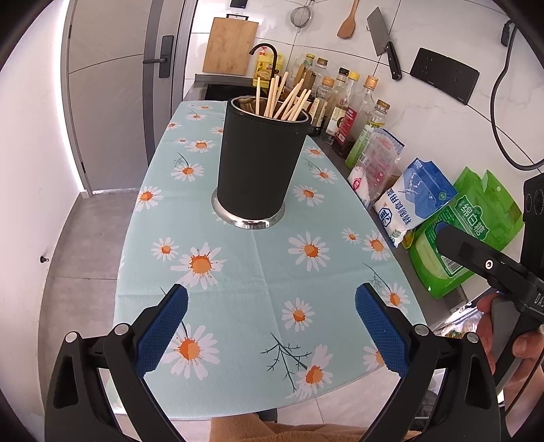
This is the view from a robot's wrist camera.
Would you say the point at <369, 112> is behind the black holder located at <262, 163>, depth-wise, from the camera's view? yes
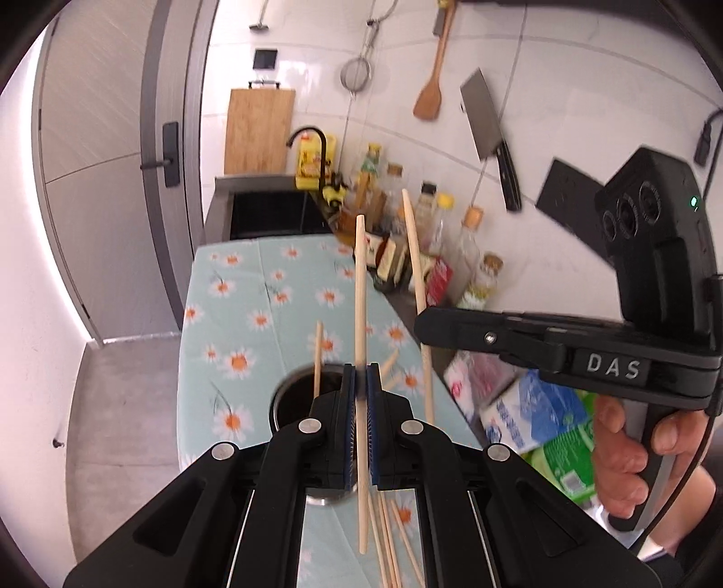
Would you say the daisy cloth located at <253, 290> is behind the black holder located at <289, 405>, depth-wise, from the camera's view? yes
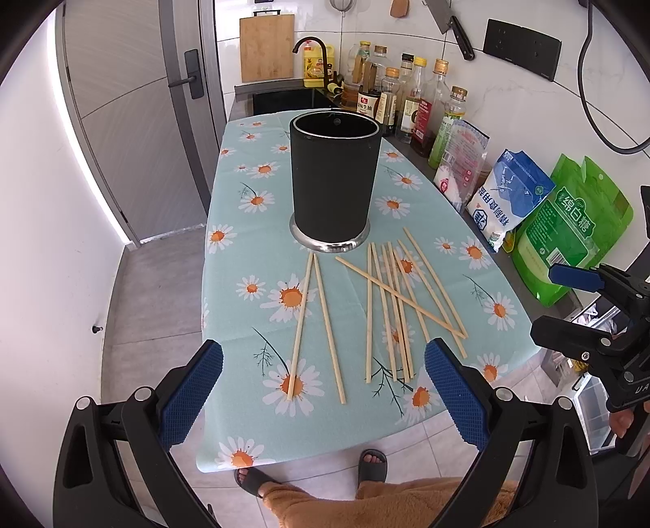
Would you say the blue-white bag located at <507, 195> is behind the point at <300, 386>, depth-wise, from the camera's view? yes
